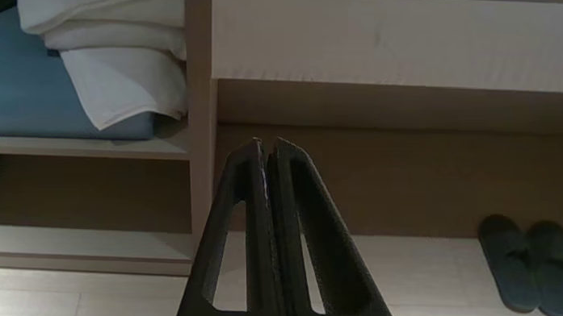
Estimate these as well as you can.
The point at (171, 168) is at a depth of 132.6cm.
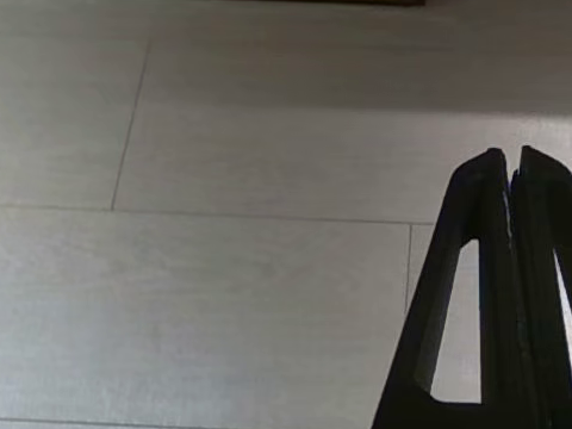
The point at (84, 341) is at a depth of 74.0cm.
